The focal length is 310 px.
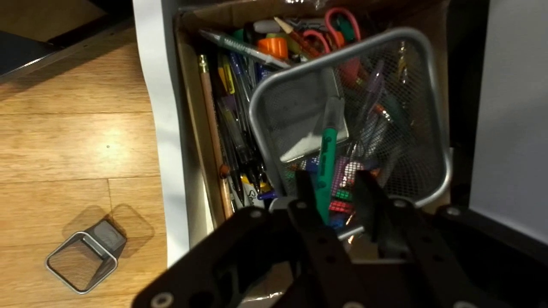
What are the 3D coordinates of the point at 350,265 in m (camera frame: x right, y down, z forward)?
(0.020, 0.029, 0.085)

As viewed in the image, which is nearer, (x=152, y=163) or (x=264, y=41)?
(x=264, y=41)

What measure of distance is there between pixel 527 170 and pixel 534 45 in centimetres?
7.3

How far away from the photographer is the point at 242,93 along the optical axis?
11.18 inches

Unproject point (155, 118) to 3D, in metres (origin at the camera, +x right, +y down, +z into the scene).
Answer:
(-0.086, -0.027, 0.223)

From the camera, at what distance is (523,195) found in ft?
0.637

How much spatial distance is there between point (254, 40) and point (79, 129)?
53.5 cm

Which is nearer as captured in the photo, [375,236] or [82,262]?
[375,236]

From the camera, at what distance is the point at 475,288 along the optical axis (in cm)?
7.5

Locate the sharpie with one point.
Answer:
(327,158)

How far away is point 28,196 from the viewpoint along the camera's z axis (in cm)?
65.4

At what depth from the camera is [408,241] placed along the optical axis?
0.315 ft

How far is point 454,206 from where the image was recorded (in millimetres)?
122

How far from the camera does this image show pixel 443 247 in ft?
0.306

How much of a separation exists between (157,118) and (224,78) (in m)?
0.086

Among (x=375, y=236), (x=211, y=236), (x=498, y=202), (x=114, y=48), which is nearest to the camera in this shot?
(x=211, y=236)

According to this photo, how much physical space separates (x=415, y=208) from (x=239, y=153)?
17.7 cm

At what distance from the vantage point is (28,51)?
0.493 m
